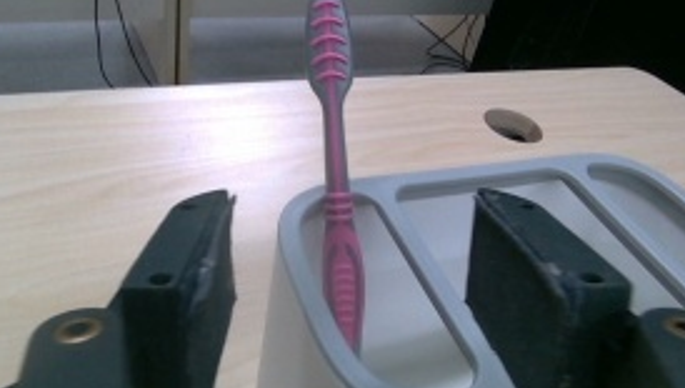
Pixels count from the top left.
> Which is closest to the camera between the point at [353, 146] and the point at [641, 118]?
The point at [353, 146].
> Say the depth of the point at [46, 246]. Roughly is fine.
10 inches.
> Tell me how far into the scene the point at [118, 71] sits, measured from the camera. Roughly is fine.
57 inches.
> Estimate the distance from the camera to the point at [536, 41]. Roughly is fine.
58 inches.
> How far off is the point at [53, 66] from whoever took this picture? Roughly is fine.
58 inches.
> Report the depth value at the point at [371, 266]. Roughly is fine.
7 inches.
